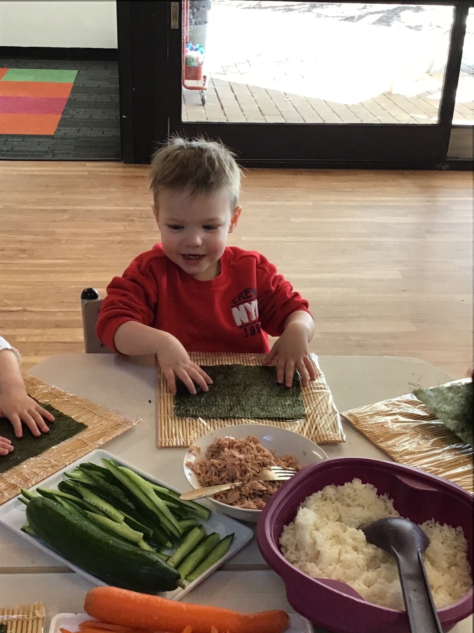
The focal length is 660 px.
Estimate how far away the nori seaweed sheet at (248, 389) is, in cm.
106.7
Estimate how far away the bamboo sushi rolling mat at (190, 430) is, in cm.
100.6
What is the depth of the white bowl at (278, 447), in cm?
91.1
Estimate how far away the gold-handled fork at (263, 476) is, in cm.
81.6
